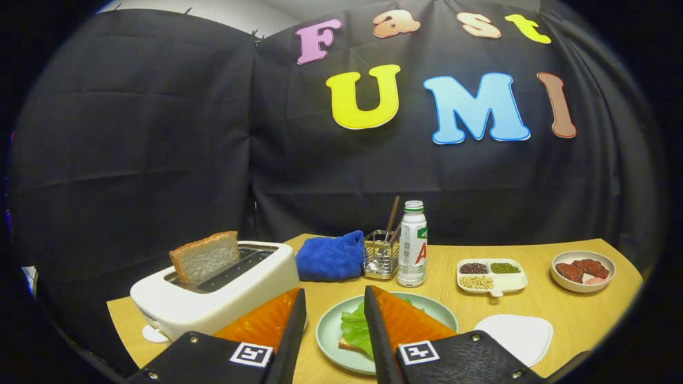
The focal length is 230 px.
Question: Give me the depth of the white bottle @ 412,245. Answer in centimeters. Digits only.
Answer: 41.1

Question: Give me the depth of the blue cloth @ 332,257. Answer in centimeters. Digits only.
Answer: 49.6

Question: Give me the depth of point 245,182. Answer in centimeters. Digits only.
Answer: 105.4

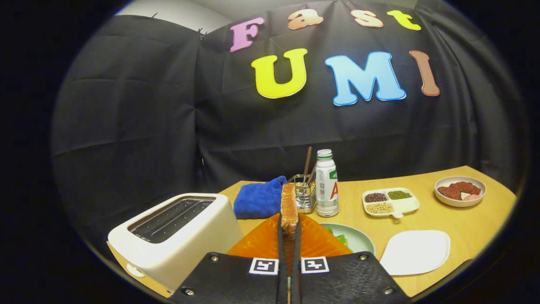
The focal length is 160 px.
Question: Give me the depth of the orange mat @ 266,241. Answer in centimeters. Digits only.
Answer: 9.4

Question: Give me the depth of the white toaster @ 176,236. Answer in centimeters. Digits only.
Answer: 12.9

Question: Give me the depth of point 209,71. Answer in centimeters. Digits only.
Answer: 90.8

